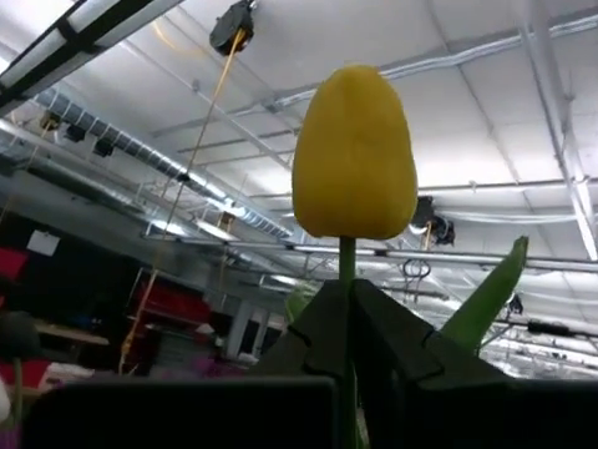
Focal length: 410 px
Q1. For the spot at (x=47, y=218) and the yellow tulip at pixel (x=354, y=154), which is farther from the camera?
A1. spot at (x=47, y=218)

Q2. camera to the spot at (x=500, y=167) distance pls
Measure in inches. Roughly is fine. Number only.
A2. 129

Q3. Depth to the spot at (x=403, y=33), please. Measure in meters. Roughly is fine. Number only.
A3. 2.34

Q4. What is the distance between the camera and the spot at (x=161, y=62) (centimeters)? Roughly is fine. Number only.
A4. 306

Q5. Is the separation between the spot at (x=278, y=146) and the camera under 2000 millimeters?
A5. No

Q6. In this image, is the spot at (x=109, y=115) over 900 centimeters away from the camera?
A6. No

